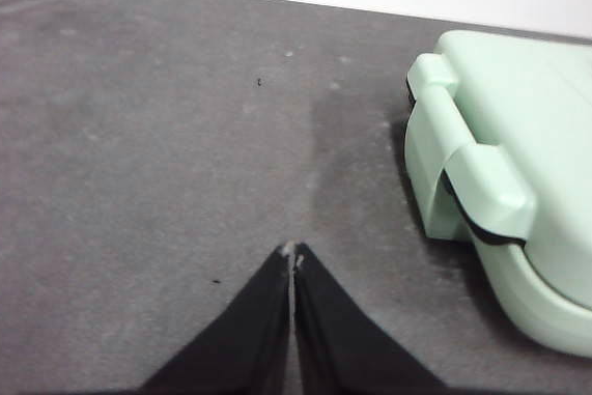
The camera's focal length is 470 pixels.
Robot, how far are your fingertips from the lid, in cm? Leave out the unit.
15.2
